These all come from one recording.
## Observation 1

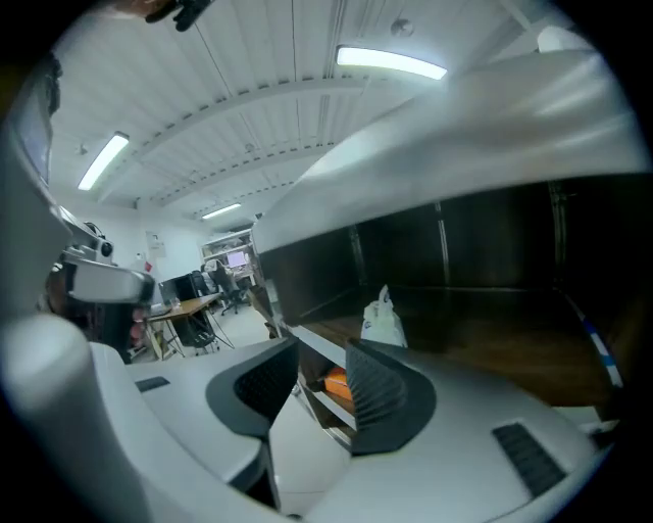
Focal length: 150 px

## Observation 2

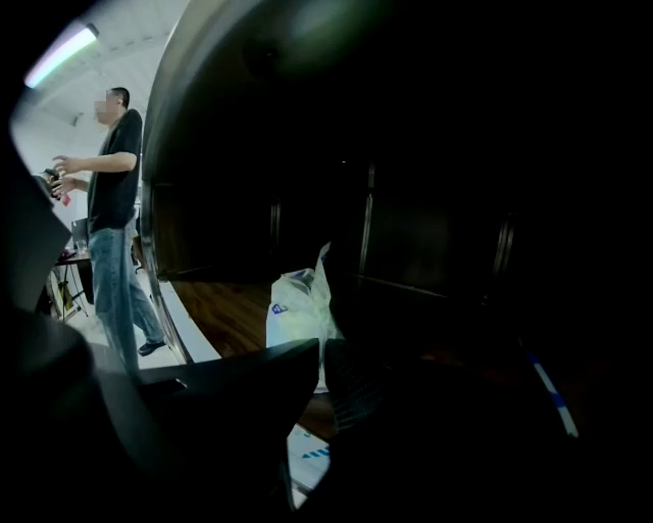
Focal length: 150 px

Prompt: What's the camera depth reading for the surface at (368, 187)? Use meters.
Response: 0.358 m

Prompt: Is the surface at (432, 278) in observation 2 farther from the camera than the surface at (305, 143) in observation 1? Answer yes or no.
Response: no

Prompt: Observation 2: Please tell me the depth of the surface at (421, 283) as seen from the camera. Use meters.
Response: 0.325 m

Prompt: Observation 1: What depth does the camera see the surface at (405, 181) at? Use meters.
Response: 0.097 m

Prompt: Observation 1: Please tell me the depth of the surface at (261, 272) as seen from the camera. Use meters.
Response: 0.422 m

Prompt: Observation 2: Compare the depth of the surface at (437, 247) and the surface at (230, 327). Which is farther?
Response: the surface at (437, 247)

